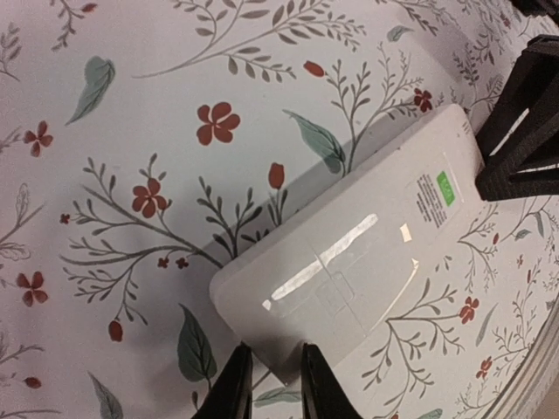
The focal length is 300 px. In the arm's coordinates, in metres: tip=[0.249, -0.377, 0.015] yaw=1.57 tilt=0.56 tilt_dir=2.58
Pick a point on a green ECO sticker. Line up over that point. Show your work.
Green ECO sticker: at (443, 181)
Going straight down, the gripper lands at: (278, 359)
Offset right in the image ≈ 0.072 m
Offset up in the image ≈ 0.064 m
Image right, in the arm's axes = (cos(yaw), sin(yaw)) = (cos(1.57), sin(1.57)) = (0.001, 1.000)
Image up, in the arm's axes = (-sin(yaw), cos(yaw)) = (-1.000, 0.001)
Move = offset right · image right + offset up · image up = 0.072 · (0.001, 1.000) + 0.064 · (-1.000, 0.001) = (-0.064, 0.072) m
New position = tip + move = (0.249, -0.377) + (-0.064, 0.072) = (0.185, -0.305) m
Length of the move = √((-0.064)² + 0.072²) = 0.096 m
Lined up to begin with (within 0.02 m)? 0.096 ≥ 0.02, so no
